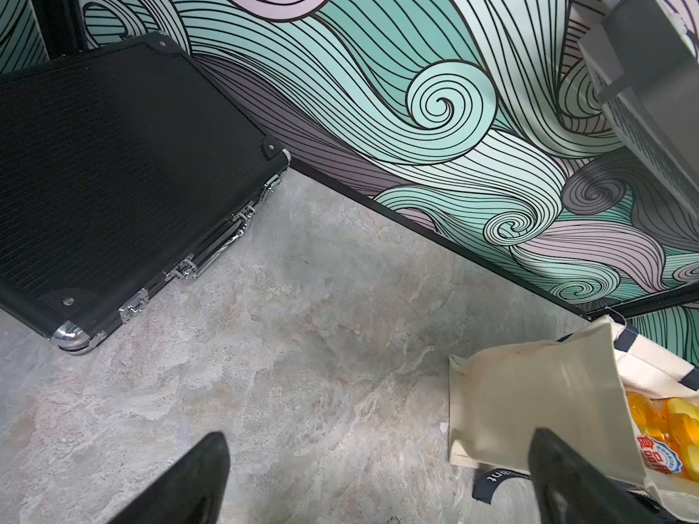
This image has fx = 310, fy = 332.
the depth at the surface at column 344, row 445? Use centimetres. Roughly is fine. 37 centimetres
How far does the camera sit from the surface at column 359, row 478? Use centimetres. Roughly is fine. 37 centimetres
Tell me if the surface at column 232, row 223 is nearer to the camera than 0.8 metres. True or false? true
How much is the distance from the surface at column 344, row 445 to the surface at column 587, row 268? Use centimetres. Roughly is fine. 68 centimetres
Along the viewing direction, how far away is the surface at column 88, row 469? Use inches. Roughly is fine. 11 inches
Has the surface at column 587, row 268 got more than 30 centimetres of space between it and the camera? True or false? true
